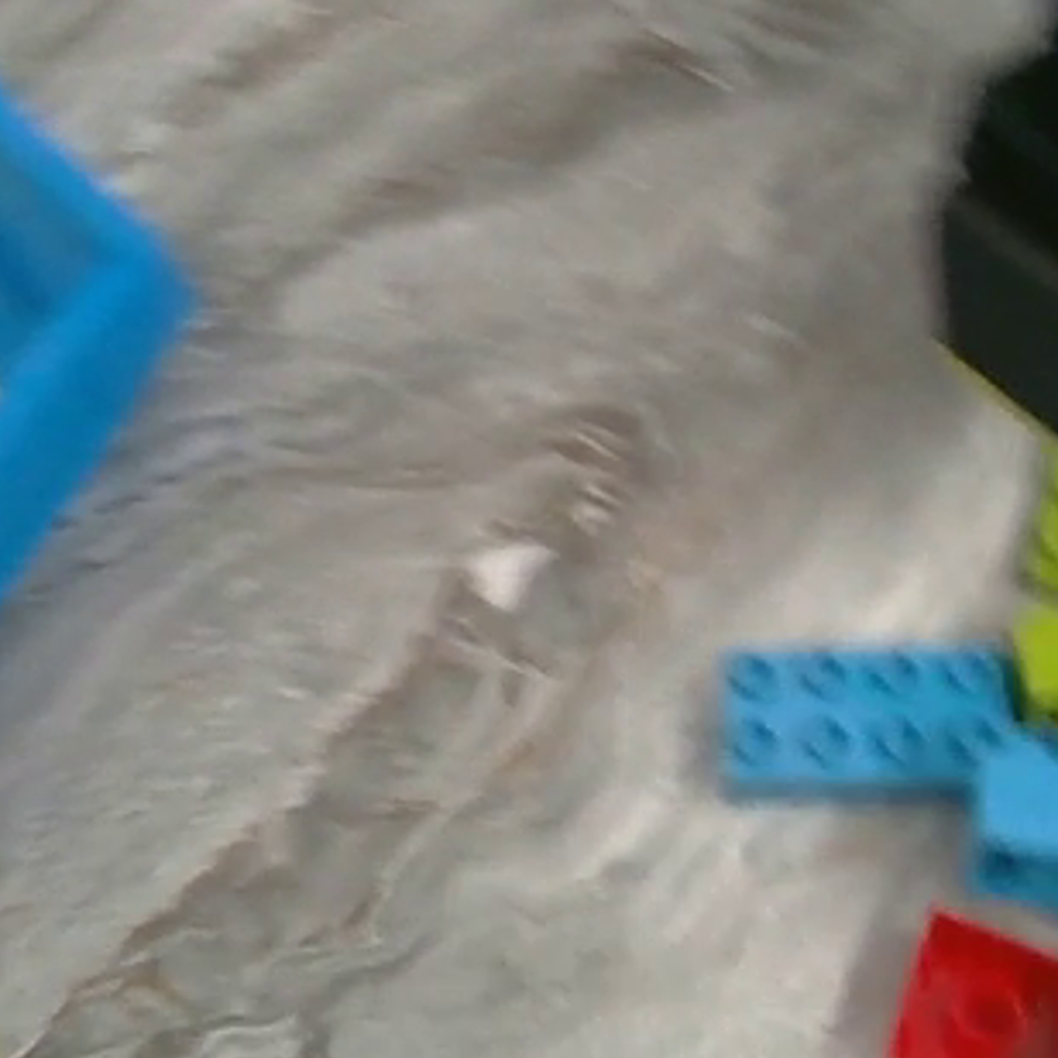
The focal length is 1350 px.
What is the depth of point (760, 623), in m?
0.341
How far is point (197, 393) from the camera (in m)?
0.420
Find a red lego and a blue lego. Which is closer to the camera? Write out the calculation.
Red lego: at (991, 1001), depth ≈ 26.6 cm
Blue lego: at (815, 719), depth ≈ 30.2 cm
Depths: 26.6 < 30.2
Answer: red lego
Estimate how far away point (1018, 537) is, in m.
0.340
